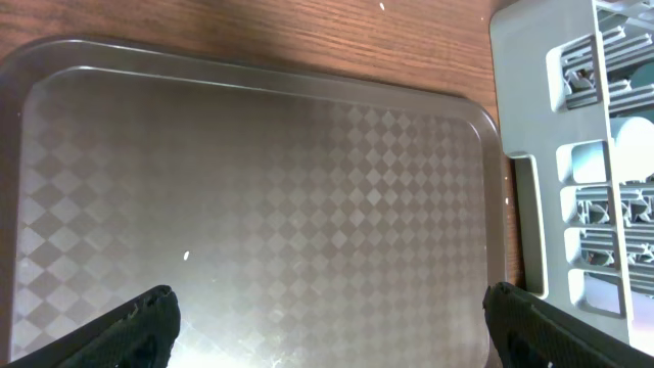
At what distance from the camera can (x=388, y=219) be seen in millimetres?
302

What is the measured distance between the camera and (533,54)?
0.336 meters

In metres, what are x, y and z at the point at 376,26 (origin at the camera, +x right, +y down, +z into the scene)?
(0.044, -0.150, 0.312)

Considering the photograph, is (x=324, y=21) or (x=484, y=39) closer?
(x=324, y=21)

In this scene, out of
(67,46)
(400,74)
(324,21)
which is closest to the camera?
(67,46)

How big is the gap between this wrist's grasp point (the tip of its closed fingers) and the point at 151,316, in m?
0.046

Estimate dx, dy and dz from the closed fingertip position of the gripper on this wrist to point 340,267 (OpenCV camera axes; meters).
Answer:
(0.010, 0.036, 0.184)

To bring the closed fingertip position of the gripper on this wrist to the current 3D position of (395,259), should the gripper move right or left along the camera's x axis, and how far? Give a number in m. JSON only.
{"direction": "right", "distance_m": 0.061}

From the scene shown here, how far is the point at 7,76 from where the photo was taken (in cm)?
19.3

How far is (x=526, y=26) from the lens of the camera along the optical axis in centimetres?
34.2

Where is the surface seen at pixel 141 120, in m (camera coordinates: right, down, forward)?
(-0.128, -0.044, 0.224)

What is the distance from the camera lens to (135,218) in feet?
0.716

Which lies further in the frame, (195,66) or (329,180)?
(329,180)

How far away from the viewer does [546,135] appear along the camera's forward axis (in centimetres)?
32.8

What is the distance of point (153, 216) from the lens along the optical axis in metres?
0.223

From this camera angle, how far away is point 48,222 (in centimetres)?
19.9

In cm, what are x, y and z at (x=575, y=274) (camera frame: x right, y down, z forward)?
(23.6, 8.6, 31.5)

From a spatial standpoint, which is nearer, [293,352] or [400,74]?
[293,352]

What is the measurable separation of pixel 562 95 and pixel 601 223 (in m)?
0.125

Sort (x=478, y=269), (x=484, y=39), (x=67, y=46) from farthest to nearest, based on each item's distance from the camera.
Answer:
(x=484, y=39) → (x=478, y=269) → (x=67, y=46)

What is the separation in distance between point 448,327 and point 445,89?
0.239 meters

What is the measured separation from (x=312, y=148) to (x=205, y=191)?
0.090 meters

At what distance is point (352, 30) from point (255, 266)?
0.725 feet

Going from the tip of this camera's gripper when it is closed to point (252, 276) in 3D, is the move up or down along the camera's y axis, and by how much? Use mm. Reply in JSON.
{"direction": "down", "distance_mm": 35}

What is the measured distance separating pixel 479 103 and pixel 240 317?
0.318 metres

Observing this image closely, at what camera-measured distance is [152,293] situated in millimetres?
85

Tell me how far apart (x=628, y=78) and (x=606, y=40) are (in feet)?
0.215
